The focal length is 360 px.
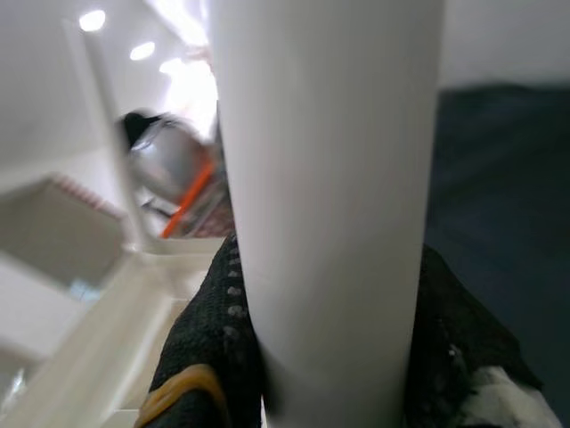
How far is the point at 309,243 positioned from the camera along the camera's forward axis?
0.053 m

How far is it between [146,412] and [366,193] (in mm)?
45

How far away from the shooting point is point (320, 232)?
0.174 ft

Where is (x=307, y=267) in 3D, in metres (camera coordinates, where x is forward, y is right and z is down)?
(0.053, 0.003, 0.008)

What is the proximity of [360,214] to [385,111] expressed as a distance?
15 millimetres

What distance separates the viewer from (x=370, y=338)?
0.055m

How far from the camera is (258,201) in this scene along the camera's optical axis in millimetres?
55

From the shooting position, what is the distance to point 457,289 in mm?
64

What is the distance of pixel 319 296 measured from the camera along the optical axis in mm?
53

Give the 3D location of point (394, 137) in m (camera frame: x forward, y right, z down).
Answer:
(0.055, 0.016, -0.011)

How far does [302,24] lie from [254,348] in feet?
0.162

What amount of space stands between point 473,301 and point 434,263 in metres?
0.010

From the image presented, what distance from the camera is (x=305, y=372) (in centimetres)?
5.8

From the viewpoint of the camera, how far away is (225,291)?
6.4 cm

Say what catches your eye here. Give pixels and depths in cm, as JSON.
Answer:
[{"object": "leg", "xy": [329, 204], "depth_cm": 5.4}]
